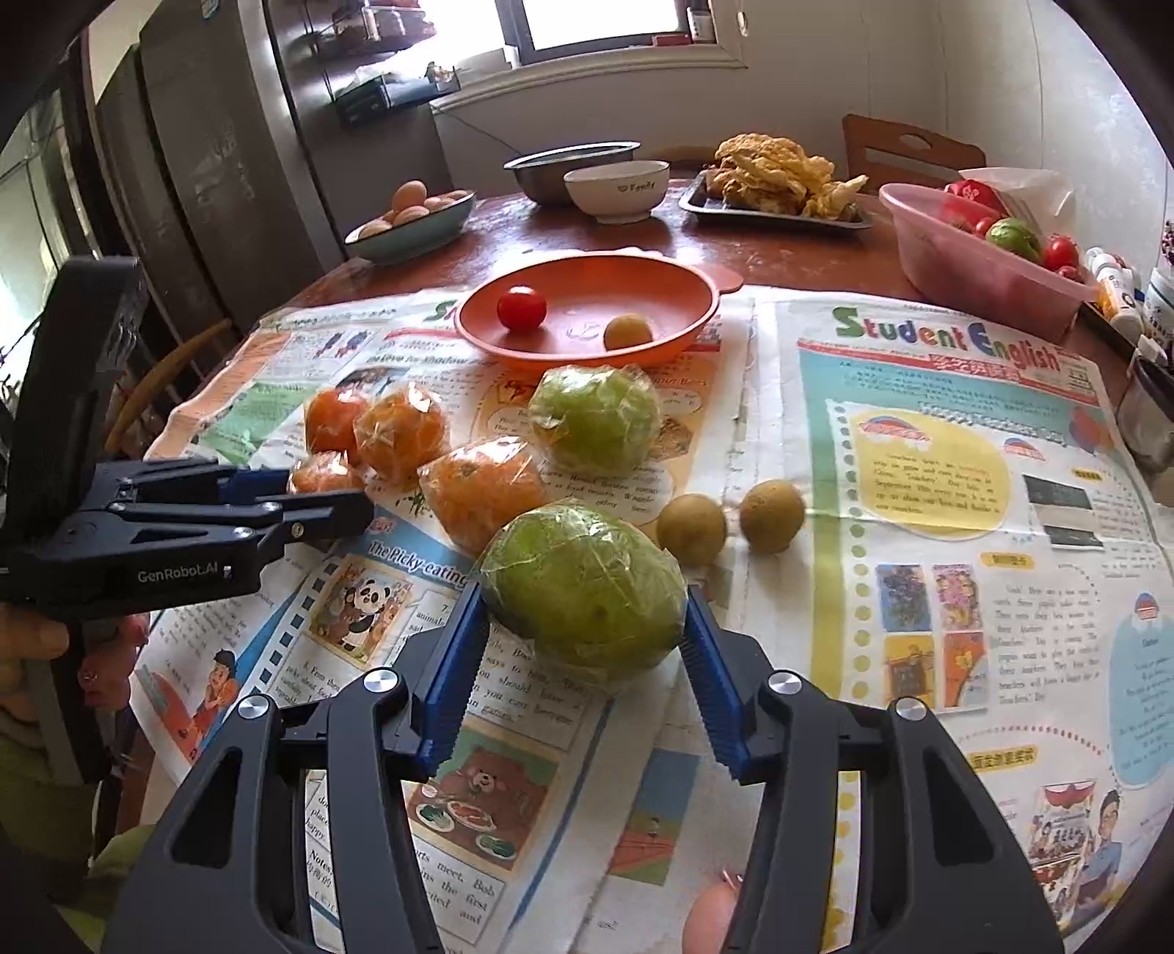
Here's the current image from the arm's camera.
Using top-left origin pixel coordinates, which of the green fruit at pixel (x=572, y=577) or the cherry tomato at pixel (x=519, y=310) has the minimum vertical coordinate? The cherry tomato
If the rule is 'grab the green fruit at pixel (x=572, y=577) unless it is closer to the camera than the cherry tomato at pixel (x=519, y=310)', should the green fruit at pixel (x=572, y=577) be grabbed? No
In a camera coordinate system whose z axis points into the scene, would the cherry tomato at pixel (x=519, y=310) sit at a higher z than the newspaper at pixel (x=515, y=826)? Yes
